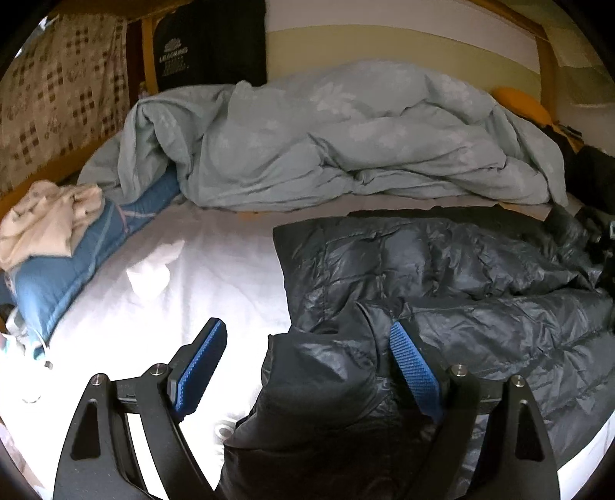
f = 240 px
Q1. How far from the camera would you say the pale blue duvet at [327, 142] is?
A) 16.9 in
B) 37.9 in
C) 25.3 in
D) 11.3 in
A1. A

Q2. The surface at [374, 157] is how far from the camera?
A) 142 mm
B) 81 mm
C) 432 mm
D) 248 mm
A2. C

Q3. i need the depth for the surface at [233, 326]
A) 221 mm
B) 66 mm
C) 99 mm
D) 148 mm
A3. A

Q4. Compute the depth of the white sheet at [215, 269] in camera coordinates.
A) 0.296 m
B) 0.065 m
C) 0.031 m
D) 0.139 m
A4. A

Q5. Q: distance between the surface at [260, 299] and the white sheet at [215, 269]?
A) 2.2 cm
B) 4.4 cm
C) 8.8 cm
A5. C

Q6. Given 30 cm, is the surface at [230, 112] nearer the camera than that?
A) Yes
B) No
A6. B

